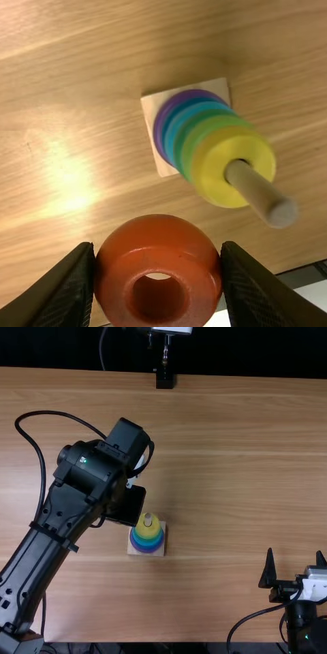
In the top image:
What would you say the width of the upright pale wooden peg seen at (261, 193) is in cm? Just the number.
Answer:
1.3
